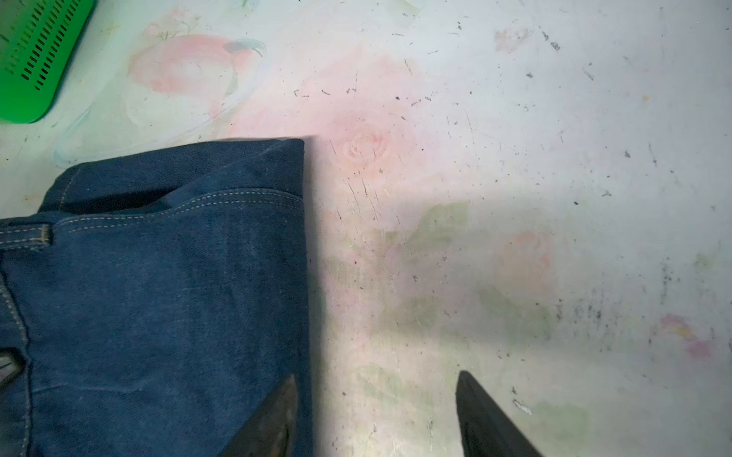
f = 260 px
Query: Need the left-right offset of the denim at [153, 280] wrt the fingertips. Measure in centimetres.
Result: left 13.9 cm
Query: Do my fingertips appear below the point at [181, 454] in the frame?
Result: no
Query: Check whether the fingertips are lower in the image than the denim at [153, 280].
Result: yes
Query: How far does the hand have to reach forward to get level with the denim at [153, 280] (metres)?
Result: 0.071 m
